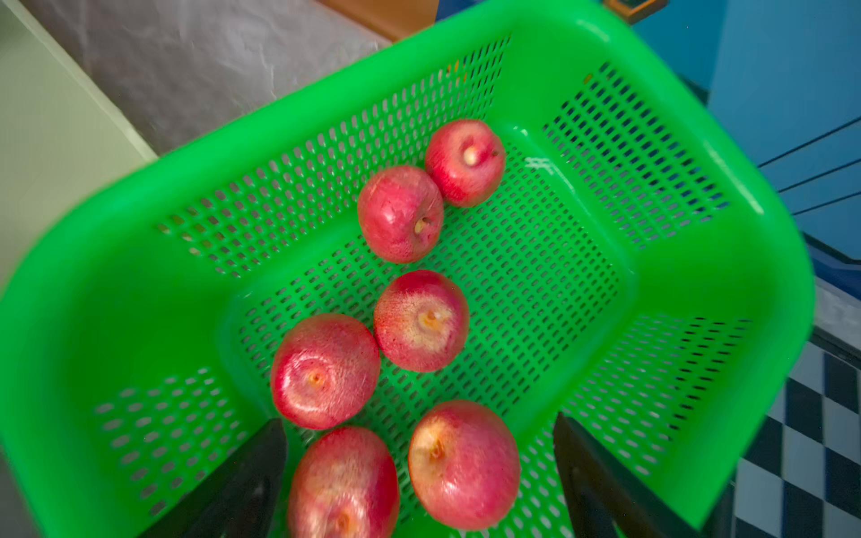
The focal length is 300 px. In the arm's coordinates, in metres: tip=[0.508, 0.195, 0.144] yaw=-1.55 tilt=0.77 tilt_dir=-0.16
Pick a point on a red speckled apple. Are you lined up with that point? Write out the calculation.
Red speckled apple: pixel (345, 494)
Where the gripper would land, going straight down: (392, 393)
Offset right in the picture: about -0.026 m
Offset up in the picture: about -0.039 m
Picture right, in the arm's axes = (cos(yaw), sin(yaw)) = (cos(-1.55), sin(-1.55)) = (0.021, -1.000)
Picture up, in the arm's axes = (-sin(yaw), cos(yaw)) = (1.000, 0.021)
Move = offset right * picture right + offset up * picture up = -0.026 * (0.021, -1.000) + (-0.039) * (1.000, 0.021) = (-0.040, 0.025) m
Target = tip + move = (0.508, 0.195) + (-0.040, 0.025) = (0.468, 0.220) m
Length of the move = sqrt((-0.040)^2 + 0.025^2) = 0.047 m
Lined up (within 0.02 m)? 0.047 >= 0.02, so no
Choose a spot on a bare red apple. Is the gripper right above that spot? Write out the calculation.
Bare red apple: pixel (324, 376)
Where the gripper would land, going straight down: (392, 393)
Offset right in the picture: about -0.042 m
Offset up in the picture: about 0.013 m
Picture right, in the arm's axes = (cos(yaw), sin(yaw)) = (cos(-1.55), sin(-1.55)) = (0.021, -1.000)
Picture up, in the arm's axes = (-sin(yaw), cos(yaw)) = (1.000, 0.021)
Move = offset right * picture right + offset up * picture up = -0.042 * (0.021, -1.000) + 0.013 * (1.000, 0.021) = (0.012, 0.042) m
Target = tip + move = (0.508, 0.195) + (0.012, 0.042) = (0.520, 0.237) m
Length of the move = sqrt(0.012^2 + 0.042^2) = 0.044 m
Lined up (within 0.02 m)? 0.044 >= 0.02, so no
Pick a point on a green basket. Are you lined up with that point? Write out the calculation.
Green basket: pixel (629, 266)
Where the gripper would land, going straight down: (392, 393)
Offset right in the picture: about 0.211 m
Offset up in the picture: about 0.099 m
Picture right, in the arm's axes = (cos(yaw), sin(yaw)) = (cos(-1.55), sin(-1.55)) = (0.021, -1.000)
Picture up, in the arm's axes = (-sin(yaw), cos(yaw)) = (1.000, 0.021)
Move = offset right * picture right + offset up * picture up = 0.211 * (0.021, -1.000) + 0.099 * (1.000, 0.021) = (0.103, -0.209) m
Target = tip + move = (0.508, 0.195) + (0.103, -0.209) = (0.611, -0.014) m
Length of the move = sqrt(0.103^2 + (-0.209)^2) = 0.233 m
Lined up (within 0.02 m)? 0.233 >= 0.02, so no
